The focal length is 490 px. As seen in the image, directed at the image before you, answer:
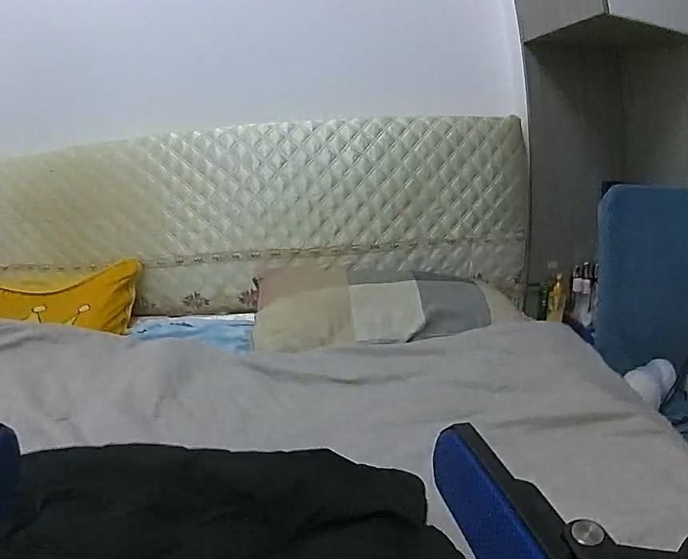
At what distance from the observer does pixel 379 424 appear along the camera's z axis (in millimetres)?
768

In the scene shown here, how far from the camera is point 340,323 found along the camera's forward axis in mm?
1108

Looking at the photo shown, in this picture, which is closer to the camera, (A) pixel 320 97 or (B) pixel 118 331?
(B) pixel 118 331

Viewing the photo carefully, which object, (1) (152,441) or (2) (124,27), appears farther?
(2) (124,27)

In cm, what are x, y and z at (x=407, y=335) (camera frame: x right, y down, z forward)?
(14.1, 12.1, 107.3)

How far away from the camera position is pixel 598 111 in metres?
1.337

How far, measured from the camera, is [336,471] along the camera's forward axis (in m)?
0.447

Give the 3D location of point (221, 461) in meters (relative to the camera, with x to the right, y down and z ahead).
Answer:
(-0.108, 0.171, 0.426)

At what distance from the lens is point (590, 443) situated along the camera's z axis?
671mm

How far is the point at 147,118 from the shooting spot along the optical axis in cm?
132.1

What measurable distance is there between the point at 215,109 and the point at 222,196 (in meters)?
0.267

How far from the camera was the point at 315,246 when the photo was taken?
135.6 cm

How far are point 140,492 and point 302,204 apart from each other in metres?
1.034

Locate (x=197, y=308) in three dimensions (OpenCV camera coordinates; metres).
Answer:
(-0.420, 0.085, 1.374)

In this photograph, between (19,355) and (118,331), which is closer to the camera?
(19,355)

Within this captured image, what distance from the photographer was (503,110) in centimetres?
139.7

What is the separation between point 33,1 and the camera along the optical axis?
3.905 ft

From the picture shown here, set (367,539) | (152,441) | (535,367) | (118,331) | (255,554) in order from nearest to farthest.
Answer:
1. (255,554)
2. (367,539)
3. (152,441)
4. (535,367)
5. (118,331)

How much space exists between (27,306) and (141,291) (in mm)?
341

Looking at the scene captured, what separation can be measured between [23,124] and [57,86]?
0.175 meters

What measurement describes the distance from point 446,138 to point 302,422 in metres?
0.888

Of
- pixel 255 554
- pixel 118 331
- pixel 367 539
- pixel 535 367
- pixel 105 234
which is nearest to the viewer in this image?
pixel 255 554

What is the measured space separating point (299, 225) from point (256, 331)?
1.141ft
